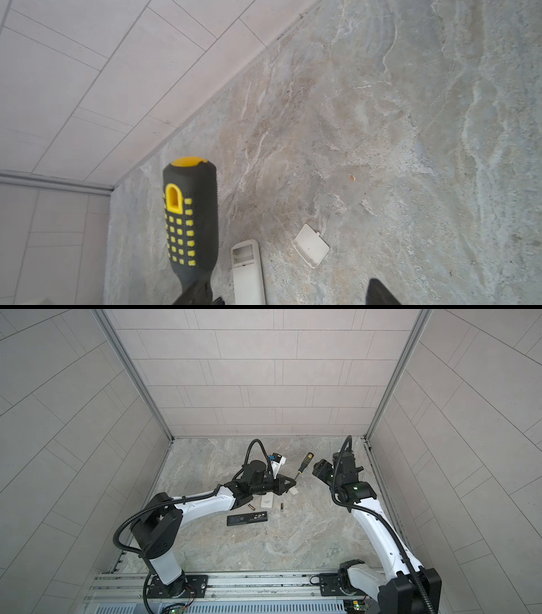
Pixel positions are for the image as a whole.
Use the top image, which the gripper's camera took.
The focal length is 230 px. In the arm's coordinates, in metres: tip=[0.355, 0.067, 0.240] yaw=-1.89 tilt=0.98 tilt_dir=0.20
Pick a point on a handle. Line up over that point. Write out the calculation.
Handle: at (192, 224)
Spot straight below the gripper: (394, 263)
Offset right in the image ≈ -0.048 m
Offset up in the image ≈ 0.027 m
Image right, in the arm's axes = (cos(yaw), sin(yaw)) = (cos(-1.89), sin(-1.89)) = (-0.314, -0.949)
Image up, in the arm's axes = (-sin(yaw), cos(yaw)) = (0.949, -0.314)
Move = offset right × image right + offset up × image up = -0.048 × (-0.314, -0.949) + 0.027 × (0.949, -0.314) = (0.041, 0.037) m
New position = tip + move = (0.355, 0.067) + (0.041, 0.037) = (0.396, 0.104) m
Distance to move = √(0.041² + 0.037²) = 0.055 m
Lined up before the move (within 0.02 m)? 0.055 ≥ 0.02, so no
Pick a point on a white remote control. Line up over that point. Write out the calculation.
White remote control: at (249, 292)
Spot straight below the gripper: (394, 263)
Offset right in the image ≈ -0.206 m
Offset up in the image ≈ -0.043 m
Image right, in the arm's axes = (cos(yaw), sin(yaw)) = (cos(-1.89), sin(-1.89)) = (-0.314, -0.949)
Image up, in the arm's axes = (-sin(yaw), cos(yaw)) = (0.949, -0.314)
Move = offset right × image right + offset up × image up = -0.206 × (-0.314, -0.949) + (-0.043) × (0.949, -0.314) = (0.024, 0.209) m
New position = tip + move = (0.355, 0.067) + (0.024, 0.209) = (0.379, 0.276) m
Distance to move = √(0.024² + 0.209²) = 0.210 m
Lined up before the move (within 0.02 m)? 0.210 ≥ 0.02, so no
